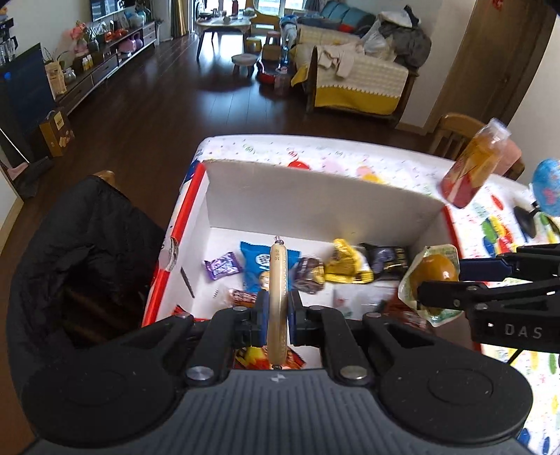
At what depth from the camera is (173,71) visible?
7.628 feet

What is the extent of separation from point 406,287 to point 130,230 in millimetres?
426

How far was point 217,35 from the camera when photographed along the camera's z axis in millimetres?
3164

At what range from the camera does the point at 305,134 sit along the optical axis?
175.1 cm

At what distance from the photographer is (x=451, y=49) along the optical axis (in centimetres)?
134.3

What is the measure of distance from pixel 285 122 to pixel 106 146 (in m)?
1.323

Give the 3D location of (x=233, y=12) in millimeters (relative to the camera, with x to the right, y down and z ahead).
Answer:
(-628, -3221, 2773)

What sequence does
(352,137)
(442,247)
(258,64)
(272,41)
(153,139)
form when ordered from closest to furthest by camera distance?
(442,247)
(153,139)
(352,137)
(258,64)
(272,41)

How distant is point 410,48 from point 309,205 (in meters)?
1.986

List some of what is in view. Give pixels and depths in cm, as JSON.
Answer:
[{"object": "yellow wrapper", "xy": [345, 268], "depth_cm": 29.3}, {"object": "pale sausage stick", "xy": [277, 280], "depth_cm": 15.2}, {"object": "dark packet", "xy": [387, 257], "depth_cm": 30.5}]

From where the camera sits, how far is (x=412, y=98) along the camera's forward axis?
1775 mm

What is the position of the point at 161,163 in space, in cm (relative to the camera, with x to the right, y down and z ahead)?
(-69.8, -42.0, 144.0)

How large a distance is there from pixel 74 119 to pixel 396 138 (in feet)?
9.294

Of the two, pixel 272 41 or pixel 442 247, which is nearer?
pixel 442 247

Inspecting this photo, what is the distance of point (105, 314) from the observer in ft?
1.306

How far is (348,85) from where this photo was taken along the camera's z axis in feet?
5.347

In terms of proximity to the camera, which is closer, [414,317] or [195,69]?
[414,317]

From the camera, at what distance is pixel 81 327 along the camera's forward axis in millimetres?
324
